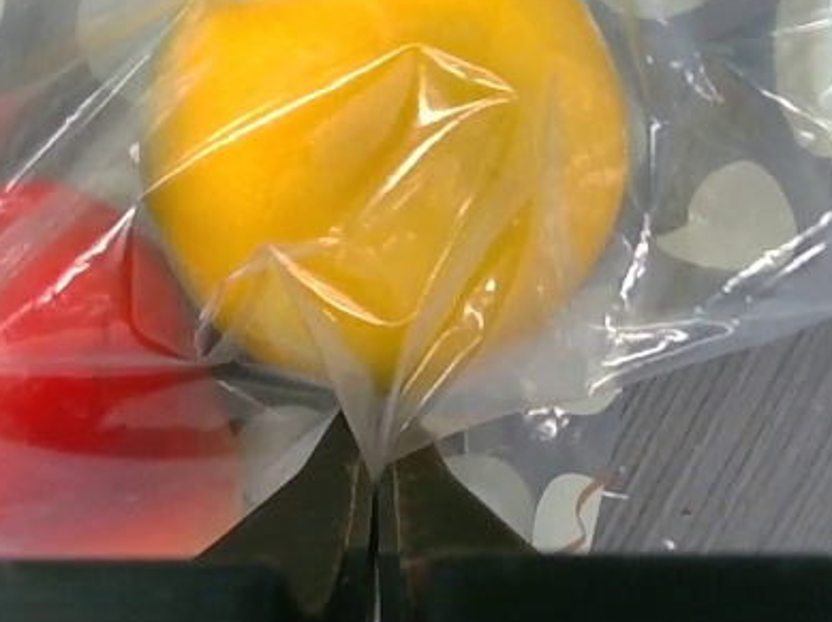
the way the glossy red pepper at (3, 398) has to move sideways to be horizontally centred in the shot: right.
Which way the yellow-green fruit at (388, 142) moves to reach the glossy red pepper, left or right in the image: left.
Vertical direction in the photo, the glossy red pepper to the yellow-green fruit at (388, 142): up.
